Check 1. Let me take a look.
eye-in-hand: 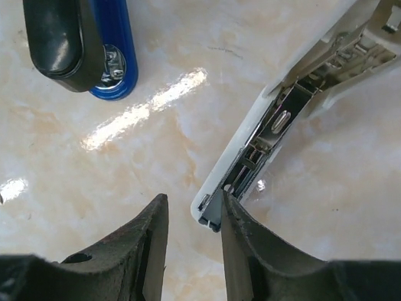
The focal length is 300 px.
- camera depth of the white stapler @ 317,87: 5.5 inches
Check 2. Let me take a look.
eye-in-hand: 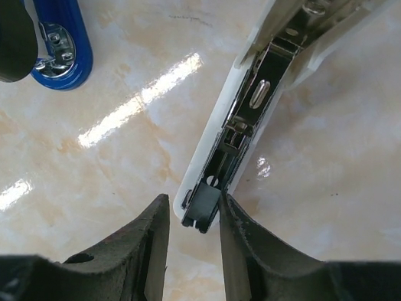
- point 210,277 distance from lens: 7.7 inches
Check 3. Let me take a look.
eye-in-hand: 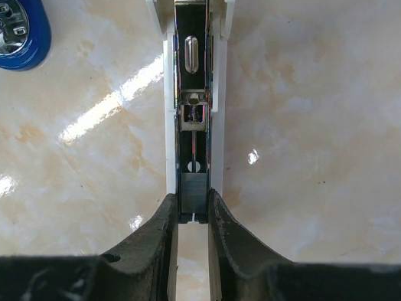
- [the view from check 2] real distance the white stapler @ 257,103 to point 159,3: 3.1 inches
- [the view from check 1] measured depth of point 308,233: 8.2 inches
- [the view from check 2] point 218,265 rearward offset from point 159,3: 1.3 inches
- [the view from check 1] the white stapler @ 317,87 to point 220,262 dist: 5.6 inches
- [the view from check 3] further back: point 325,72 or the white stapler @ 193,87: point 325,72
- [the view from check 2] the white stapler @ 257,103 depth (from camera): 5.3 inches
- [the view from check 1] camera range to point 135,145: 8.2 inches
